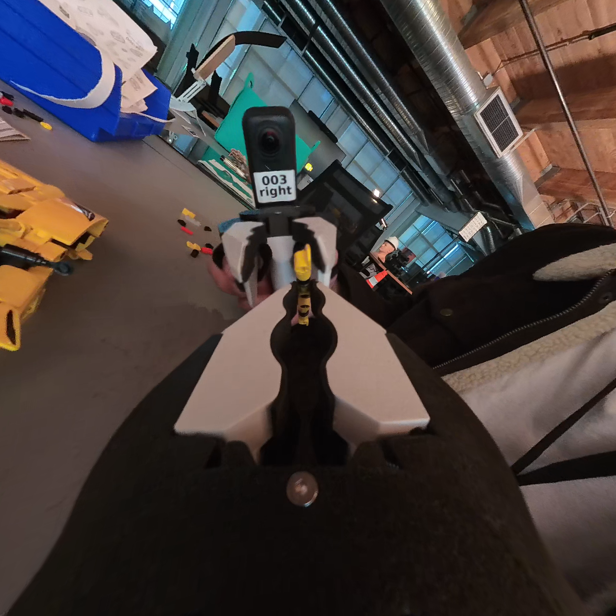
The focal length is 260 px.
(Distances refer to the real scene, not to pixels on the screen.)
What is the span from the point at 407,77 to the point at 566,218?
331.5 cm

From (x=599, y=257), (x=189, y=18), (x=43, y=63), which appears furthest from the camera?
(x=189, y=18)

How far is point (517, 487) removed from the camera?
54 millimetres

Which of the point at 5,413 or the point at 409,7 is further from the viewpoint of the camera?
the point at 409,7

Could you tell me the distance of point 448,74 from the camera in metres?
2.87

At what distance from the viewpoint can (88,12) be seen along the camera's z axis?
1.249 ft

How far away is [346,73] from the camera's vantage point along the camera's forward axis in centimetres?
491.2

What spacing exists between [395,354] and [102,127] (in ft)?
1.56

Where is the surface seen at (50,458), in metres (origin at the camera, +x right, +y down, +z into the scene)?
(-0.115, 0.067, 0.115)

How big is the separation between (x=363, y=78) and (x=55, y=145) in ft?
20.12

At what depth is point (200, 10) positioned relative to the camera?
4891 mm

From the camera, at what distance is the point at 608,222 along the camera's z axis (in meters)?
3.14

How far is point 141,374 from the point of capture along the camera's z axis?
171mm

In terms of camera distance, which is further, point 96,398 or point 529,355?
point 529,355

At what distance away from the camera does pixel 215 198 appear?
553 mm

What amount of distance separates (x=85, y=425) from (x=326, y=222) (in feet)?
0.63

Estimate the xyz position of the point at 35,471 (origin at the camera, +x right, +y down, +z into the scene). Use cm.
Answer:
(-11.5, 6.9, 11.0)

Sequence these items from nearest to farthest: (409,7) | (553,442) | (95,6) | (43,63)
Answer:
(553,442), (43,63), (95,6), (409,7)

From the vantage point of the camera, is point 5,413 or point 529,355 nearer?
point 5,413

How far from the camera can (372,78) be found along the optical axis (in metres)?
4.48

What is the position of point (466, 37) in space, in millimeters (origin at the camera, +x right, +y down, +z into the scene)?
(1775, -3018, 2901)

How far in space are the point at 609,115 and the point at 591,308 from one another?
385.8 cm
